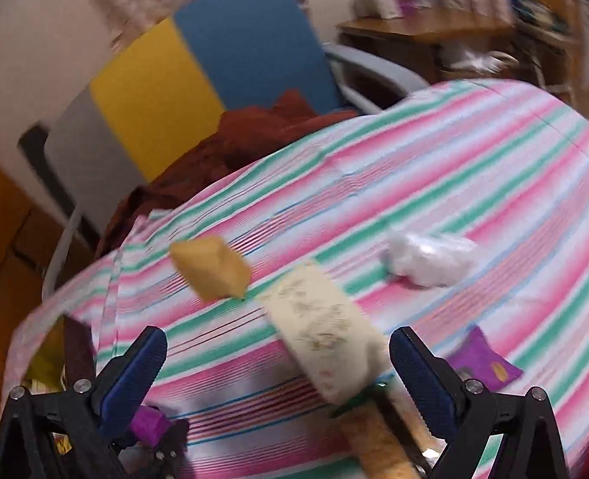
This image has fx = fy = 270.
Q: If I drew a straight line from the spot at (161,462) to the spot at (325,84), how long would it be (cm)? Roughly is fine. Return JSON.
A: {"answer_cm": 94}
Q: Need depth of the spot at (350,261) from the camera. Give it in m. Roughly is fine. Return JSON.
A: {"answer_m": 0.24}
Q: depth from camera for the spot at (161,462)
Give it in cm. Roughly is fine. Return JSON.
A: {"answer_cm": 14}
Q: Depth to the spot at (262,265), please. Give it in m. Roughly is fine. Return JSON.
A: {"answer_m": 0.28}
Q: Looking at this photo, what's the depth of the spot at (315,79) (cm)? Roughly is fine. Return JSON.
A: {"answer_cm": 74}
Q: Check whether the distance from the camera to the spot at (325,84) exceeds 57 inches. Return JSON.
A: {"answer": false}
